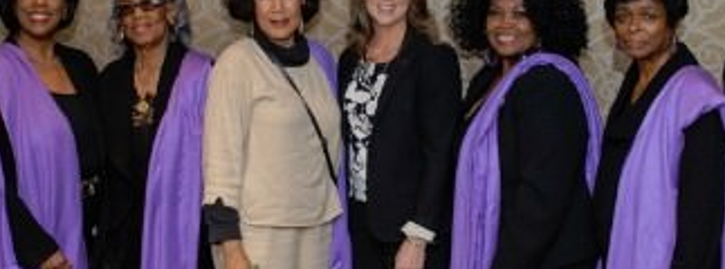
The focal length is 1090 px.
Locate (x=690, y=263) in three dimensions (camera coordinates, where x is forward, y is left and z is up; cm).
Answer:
(240, -70, -28)

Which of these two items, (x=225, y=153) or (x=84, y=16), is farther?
(x=84, y=16)

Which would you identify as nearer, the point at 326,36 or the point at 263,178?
the point at 263,178

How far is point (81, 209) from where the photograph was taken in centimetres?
283

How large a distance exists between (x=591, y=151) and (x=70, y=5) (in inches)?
56.1

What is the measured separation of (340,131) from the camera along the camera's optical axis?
2699mm

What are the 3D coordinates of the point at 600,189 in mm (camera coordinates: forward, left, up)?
(2607, -554, -129)

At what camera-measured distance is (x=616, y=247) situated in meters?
2.53

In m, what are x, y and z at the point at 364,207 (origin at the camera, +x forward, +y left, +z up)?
(2.69, 0.00, -0.18)

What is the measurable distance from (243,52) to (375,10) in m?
0.35

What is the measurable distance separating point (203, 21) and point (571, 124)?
131cm

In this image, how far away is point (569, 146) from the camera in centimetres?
256

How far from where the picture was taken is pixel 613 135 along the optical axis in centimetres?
259

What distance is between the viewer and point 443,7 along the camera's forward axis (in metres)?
3.25

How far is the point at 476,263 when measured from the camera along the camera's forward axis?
2.66m

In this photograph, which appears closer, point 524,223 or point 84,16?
point 524,223

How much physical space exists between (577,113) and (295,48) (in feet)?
2.27

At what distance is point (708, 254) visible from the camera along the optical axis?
2.41 m

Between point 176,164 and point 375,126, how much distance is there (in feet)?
1.81

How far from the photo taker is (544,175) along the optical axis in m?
2.53

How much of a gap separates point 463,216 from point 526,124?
0.27 m
